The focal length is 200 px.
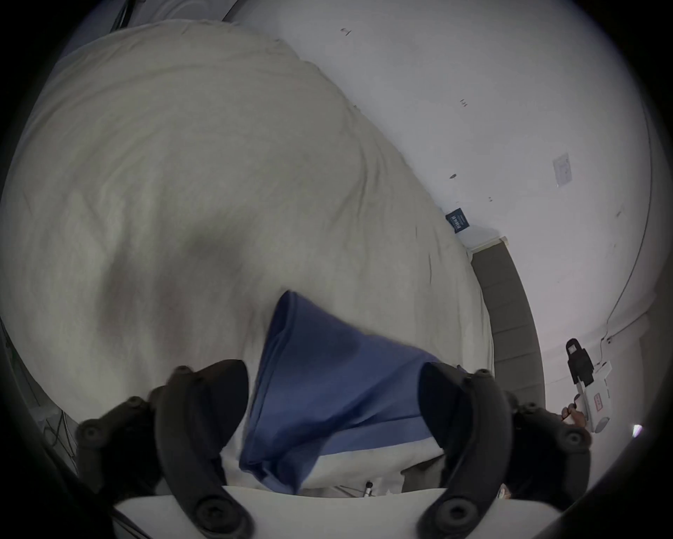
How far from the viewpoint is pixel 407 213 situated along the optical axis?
0.470 m

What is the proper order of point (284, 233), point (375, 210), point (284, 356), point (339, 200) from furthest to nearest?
1. point (375, 210)
2. point (339, 200)
3. point (284, 233)
4. point (284, 356)

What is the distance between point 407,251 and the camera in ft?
1.270

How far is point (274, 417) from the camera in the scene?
0.121 metres

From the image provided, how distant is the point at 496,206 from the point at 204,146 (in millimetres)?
1486

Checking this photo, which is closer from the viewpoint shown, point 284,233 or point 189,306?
point 189,306

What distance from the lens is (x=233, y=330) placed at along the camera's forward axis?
0.420ft

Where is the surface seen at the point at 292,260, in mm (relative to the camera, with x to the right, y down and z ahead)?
(-42, -10, 186)

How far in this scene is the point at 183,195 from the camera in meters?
0.125

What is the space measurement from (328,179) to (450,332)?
1.514ft

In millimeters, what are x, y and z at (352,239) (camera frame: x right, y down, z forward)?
(20, -41, 263)

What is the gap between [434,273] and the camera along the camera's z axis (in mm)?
477

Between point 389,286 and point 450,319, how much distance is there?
312 millimetres

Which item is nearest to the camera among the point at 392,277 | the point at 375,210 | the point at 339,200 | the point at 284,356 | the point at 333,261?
the point at 284,356

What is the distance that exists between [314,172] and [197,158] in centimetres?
16.0

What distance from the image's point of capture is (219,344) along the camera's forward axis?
0.117 metres

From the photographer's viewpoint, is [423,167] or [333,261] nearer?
[333,261]

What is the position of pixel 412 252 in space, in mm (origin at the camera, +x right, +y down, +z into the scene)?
(161, -39, 404)

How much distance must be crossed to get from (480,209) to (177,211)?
1.464 meters

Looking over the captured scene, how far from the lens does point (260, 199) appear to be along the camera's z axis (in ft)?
0.596

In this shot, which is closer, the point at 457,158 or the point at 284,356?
the point at 284,356

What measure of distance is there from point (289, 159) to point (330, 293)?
0.179 meters

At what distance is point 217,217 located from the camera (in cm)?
14.5
